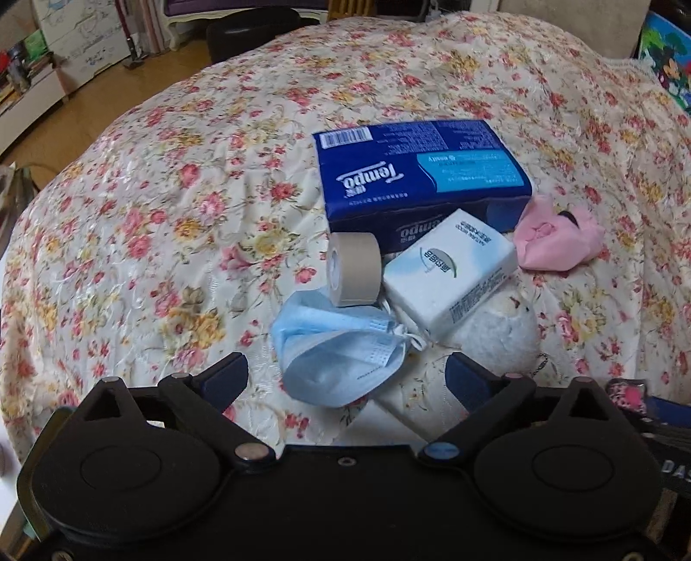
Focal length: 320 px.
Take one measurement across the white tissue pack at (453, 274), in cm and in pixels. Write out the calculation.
Real size ≈ 5.4 cm
Edges: (419, 238), (481, 303)
Size in pixels = √((481 − 419)² + (303 − 238)²) = 90 px
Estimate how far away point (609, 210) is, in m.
0.26
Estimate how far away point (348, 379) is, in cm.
17.2
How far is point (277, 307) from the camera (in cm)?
22.2
